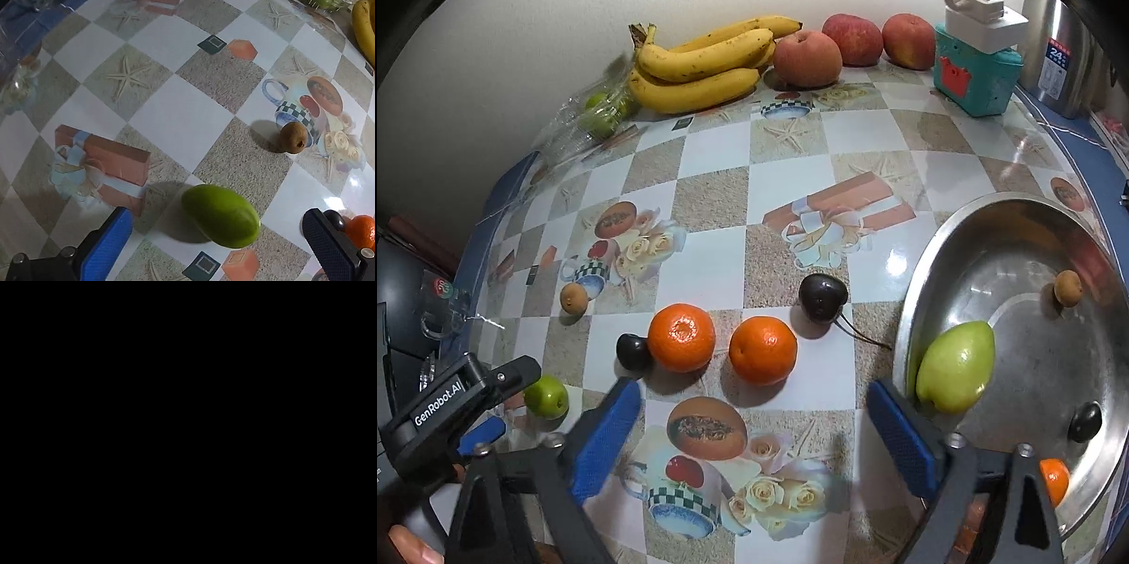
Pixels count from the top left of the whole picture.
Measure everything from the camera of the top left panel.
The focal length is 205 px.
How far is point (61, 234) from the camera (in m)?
0.121
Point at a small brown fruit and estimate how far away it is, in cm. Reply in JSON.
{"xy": [293, 137], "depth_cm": 15.4}
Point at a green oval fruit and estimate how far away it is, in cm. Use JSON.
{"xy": [221, 221], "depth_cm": 11.9}
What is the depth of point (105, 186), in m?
0.138
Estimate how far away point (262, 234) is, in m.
0.152
